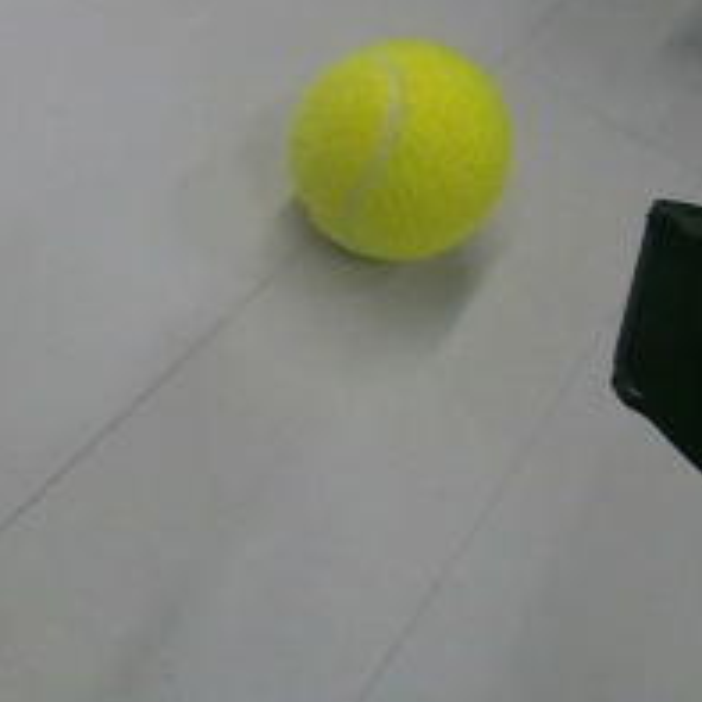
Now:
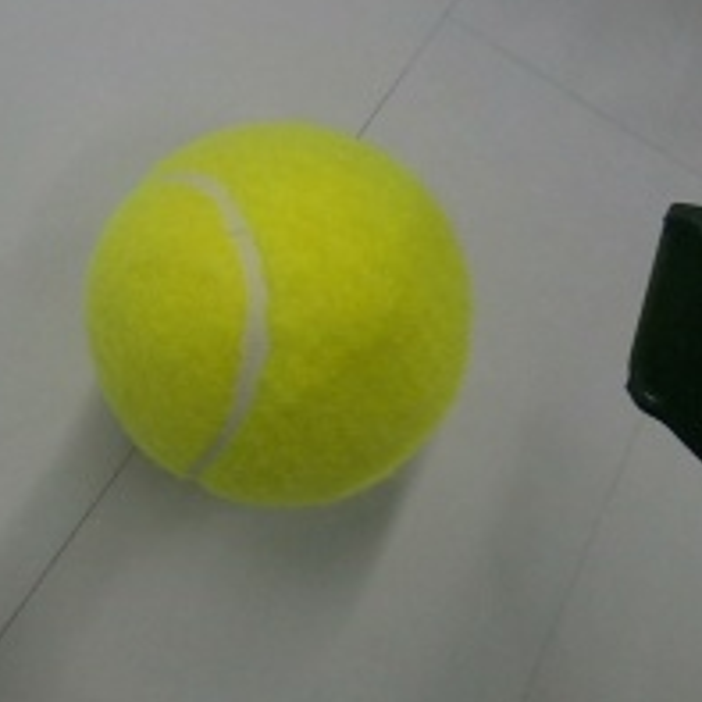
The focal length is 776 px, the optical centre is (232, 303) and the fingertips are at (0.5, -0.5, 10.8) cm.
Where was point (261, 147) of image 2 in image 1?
[401, 47]
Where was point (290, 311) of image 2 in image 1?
[416, 114]
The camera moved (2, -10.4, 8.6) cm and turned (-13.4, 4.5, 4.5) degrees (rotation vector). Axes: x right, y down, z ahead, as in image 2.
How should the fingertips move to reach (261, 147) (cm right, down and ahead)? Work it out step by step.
Match in image 1: (401, 47)
Lens distortion: small
Without the rotation = (401, 47) rotated by (13.4, -4.5, -4.5) degrees = (324, -182)
Shift in y = -182 - 147 = -329 px
Pixels from centre = -182 - 303 = -485 px
Depth = (focal length · move down - pixels from centre · move ahead) / shift = (776 · (-10.4) - (-485) · 8.6) / (-329) = (-8070.4 - (-4171)) / (-329) = -3899.4 / (-329) = 11.9 cm
Right of the camera = (x - centre x) · depth / focal length = (261 - 232) · 11.9 / 776 = 0.4 cm
Down from the camera = (y - centre y) · depth / focal length = (147 - 303) · 11.9 / 776 = -2.4 cm
Offset = (right, down, depth) - fingertips = (0.4, -2.4, 11.9) - (0.5, -0.5, 10.8) = (-0.1, -1.9, 1.1) cm
If I closed now, would that point be between the fingertips? no
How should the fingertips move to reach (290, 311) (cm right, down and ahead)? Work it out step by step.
Match in image 1: (416, 114)
Lens distortion: small
Without the rotation = (416, 114) rotated by (13.4, -4.5, -4.5) degrees = (342, -102)
Shift in y = -102 - 311 = -413 px
Pixels from centre = -102 - 303 = -405 px
Depth = (focal length · move down - pixels from centre · move ahead) / shift = (776 · (-10.4) - (-405) · 8.6) / (-413) = (-8070.4 - (-3483)) / (-413) = -4587.4 / (-413) = 11.1 cm
Right of the camera = (x - centre x) · depth / focal length = (290 - 232) · 11.1 / 776 = 0.8 cm
Down from the camera = (y - centre y) · depth / focal length = (311 - 303) · 11.1 / 776 = 0.1 cm
Offset = (right, down, depth) - fingertips = (0.8, 0.1, 11.1) - (0.5, -0.5, 10.8) = (0.3, 0.6, 0.3) cm
If I closed now, would that point be between the fingertips? yes
